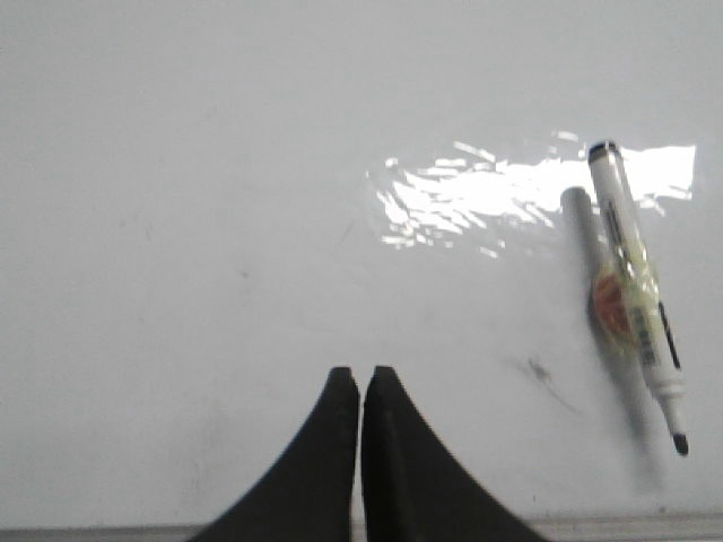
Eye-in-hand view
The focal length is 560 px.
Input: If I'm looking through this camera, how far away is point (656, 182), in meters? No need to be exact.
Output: Around 0.29m.
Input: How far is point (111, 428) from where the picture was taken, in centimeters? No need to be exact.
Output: Around 24cm.
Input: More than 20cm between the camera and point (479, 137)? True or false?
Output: True.
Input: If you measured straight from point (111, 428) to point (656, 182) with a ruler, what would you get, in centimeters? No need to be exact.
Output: I'd say 28cm.
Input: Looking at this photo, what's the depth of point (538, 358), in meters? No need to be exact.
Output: The camera is 0.25m from point (538, 358).
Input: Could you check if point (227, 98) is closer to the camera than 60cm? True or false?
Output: True.
